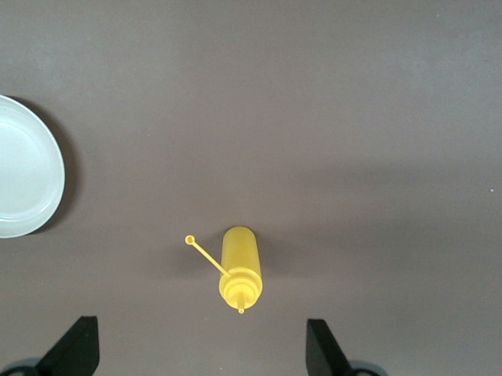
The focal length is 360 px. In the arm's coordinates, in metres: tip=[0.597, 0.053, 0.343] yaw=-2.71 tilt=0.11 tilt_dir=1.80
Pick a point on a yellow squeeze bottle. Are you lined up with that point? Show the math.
Yellow squeeze bottle: at (239, 285)
Going straight down, the gripper lands at: (223, 185)
Gap right in the picture: about 0.019 m
Gap up in the picture: about -0.079 m
Picture right, in the arm's axes = (cos(yaw), sin(yaw)) = (cos(-2.71), sin(-2.71)) = (-0.908, -0.418)
Picture up, in the arm's axes = (-sin(yaw), cos(yaw)) = (0.418, -0.908)
Move = gap right * picture right + gap up * picture up = 0.019 * (-0.908, -0.418) + (-0.079) * (0.418, -0.908) = (-0.050, 0.064) m
Target = tip + move = (0.597, 0.053) + (-0.050, 0.064) = (0.547, 0.117) m
Distance to move = sqrt((-0.050)^2 + 0.064^2) = 0.081 m
Lined up (within 0.02 m)? 0.081 >= 0.02, so no
